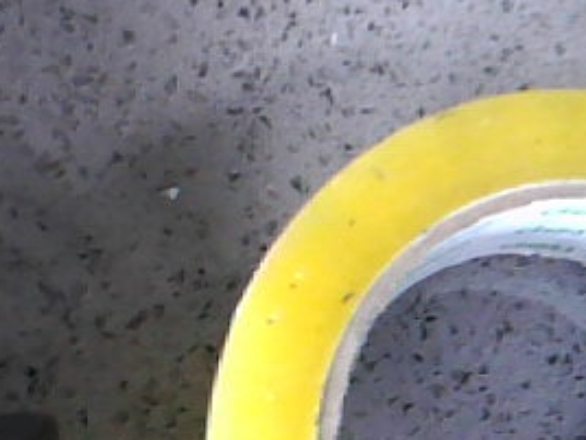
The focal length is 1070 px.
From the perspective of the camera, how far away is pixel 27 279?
209 mm

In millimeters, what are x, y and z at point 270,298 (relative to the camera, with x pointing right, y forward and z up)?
(-3, 161, -12)

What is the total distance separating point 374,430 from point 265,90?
0.07 metres

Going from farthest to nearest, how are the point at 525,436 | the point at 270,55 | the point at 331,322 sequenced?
1. the point at 270,55
2. the point at 525,436
3. the point at 331,322

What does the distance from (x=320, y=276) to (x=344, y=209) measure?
0.037ft

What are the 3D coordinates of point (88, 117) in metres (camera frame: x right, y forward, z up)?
(-0.040, 0.217, 0.020)

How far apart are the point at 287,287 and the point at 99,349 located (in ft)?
0.19

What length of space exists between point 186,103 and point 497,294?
0.07 m

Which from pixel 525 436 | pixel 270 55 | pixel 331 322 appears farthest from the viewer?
pixel 270 55

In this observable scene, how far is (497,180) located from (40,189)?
0.09m

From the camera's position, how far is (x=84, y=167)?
21.4 centimetres

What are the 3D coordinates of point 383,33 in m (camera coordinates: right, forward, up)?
(0.019, 0.222, 0.039)

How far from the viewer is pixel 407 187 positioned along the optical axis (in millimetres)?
165

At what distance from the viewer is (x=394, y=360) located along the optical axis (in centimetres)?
20.5

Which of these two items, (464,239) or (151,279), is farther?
(151,279)

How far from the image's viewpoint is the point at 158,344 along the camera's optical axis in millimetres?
206

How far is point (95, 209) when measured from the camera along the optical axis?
212 mm

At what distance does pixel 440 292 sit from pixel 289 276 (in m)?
0.06

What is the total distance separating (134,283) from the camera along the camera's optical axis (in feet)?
0.69

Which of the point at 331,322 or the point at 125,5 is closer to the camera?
the point at 331,322

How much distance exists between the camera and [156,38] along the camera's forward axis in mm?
222

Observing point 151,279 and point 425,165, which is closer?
point 425,165

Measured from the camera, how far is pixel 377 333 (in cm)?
20.7
